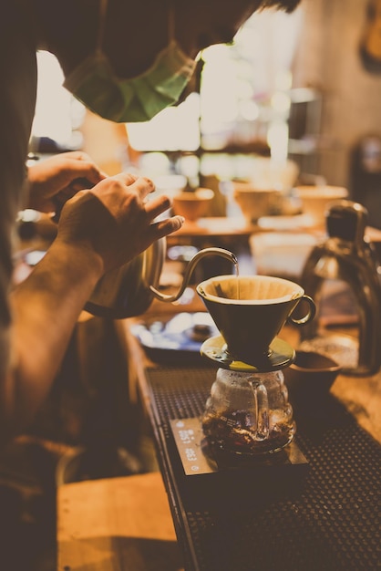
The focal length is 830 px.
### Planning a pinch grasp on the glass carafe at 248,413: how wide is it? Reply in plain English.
The glass carafe at 248,413: about 10 cm.

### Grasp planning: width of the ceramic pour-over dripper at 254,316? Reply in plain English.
12 cm wide.

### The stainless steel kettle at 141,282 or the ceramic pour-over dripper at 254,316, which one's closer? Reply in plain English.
The ceramic pour-over dripper is closer.

